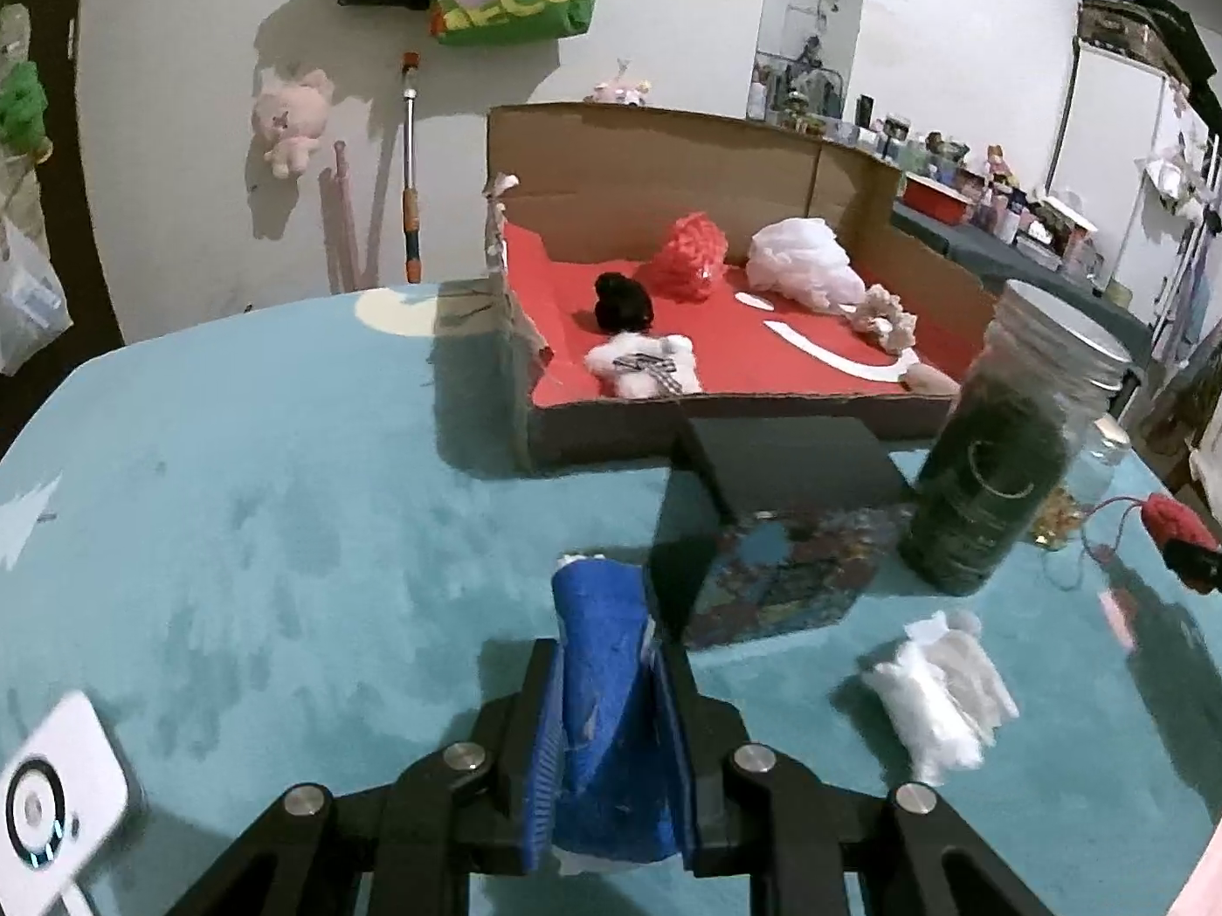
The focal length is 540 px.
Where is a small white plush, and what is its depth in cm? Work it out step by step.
Pixel: (642, 366)
Edges: (585, 365), (695, 365)
Size in pixels = 695 - 585 = 110 px
True size ~ 5.7 cm
Distance = focal length * true size / size in pixels = 540 * 5.7 / 110 = 28.0 cm
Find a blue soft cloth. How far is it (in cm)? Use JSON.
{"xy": [613, 808], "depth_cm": 9.4}
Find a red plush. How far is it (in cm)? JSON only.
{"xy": [686, 272], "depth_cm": 34.0}
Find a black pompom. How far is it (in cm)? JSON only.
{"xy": [623, 303], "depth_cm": 29.7}
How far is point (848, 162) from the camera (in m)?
0.366
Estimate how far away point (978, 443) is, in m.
0.160
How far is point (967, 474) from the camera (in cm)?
16.8
